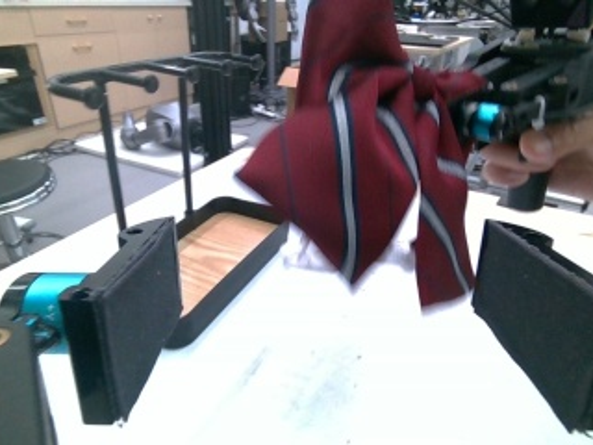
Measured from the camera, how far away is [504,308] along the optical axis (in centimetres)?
8.9

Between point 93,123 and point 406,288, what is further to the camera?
point 93,123

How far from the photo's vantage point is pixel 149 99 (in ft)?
9.722

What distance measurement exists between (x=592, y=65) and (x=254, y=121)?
120.71 inches

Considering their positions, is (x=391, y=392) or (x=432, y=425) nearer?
(x=432, y=425)

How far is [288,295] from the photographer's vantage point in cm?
36.6

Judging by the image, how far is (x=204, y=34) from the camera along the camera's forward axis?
181.8 centimetres

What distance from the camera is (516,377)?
0.969ft

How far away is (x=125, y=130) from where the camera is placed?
246.9 centimetres

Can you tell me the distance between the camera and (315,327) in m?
0.331

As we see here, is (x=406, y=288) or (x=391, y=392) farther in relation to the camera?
(x=406, y=288)

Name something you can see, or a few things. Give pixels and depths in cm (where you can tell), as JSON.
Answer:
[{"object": "black-rimmed tray", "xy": [251, 264], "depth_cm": 37.4}, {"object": "striped bow tie", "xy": [358, 158]}]

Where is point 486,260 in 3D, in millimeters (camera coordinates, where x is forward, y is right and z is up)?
(98, 46, -9)

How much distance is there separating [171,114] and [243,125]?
78.3 cm

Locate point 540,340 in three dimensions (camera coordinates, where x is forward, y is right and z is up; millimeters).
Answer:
(78, 47, -23)

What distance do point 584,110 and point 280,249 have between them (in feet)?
0.953

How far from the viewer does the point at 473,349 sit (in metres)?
0.317

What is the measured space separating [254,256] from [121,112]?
9.246 ft
